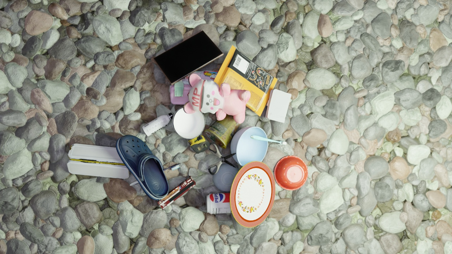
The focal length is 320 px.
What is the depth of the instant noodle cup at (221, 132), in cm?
114.9
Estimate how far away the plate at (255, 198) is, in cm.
113.3
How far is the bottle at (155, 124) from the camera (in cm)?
114.8
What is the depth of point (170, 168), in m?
1.148
